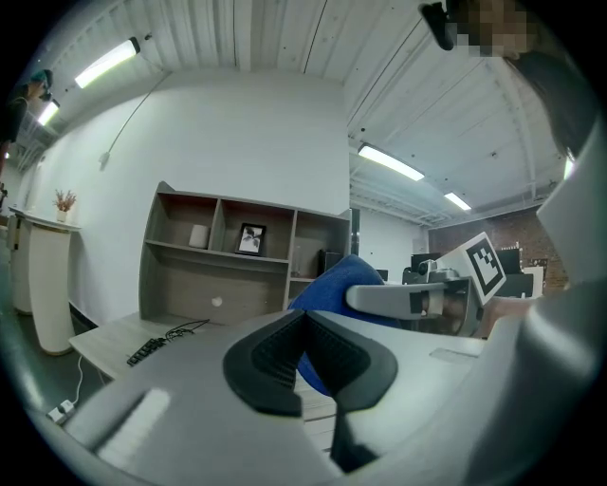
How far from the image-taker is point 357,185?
9.846 feet

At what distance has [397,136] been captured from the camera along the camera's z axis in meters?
1.618

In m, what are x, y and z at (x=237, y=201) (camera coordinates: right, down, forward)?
(-0.262, -0.157, 0.530)

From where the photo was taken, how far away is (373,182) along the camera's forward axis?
2.933 m

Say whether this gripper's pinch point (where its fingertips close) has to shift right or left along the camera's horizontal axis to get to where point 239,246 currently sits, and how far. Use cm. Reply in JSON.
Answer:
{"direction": "left", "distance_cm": 28.6}

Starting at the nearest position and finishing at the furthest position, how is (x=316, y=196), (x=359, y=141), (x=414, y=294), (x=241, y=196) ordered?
(x=414, y=294), (x=241, y=196), (x=316, y=196), (x=359, y=141)

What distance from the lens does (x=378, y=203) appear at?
3.805 metres

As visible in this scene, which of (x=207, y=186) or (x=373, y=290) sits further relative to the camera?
(x=207, y=186)

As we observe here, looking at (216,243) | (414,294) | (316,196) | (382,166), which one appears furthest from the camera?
(382,166)

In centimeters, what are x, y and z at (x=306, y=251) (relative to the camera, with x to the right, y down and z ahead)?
(1.8, 5.1, 70.7)

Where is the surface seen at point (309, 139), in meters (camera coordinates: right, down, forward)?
(0.043, -0.681, 0.835)

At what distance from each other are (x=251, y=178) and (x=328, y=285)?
2.444 ft

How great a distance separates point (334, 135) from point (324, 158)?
27.2 centimetres

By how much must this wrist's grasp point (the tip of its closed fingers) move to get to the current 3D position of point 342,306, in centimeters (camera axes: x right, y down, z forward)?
(3.4, 1.6, 3.0)

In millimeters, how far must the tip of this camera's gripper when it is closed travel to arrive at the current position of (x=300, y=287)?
597

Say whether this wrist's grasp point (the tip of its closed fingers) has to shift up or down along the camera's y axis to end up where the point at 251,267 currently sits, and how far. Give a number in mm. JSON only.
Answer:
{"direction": "down", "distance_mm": 66}

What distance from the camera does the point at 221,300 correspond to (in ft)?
1.913

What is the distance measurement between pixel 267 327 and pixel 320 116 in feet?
4.322

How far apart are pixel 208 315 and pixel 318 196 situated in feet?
2.752

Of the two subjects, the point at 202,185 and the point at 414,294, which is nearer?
the point at 414,294

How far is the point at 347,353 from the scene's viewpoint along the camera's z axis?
0.209ft

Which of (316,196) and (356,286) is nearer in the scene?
(356,286)

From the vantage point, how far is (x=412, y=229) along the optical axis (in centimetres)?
441.9

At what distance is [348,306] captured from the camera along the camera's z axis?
5.48 inches

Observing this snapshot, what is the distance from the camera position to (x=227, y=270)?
1.987ft

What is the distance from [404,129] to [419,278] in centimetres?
244.9

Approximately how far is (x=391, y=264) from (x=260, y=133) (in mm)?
4618
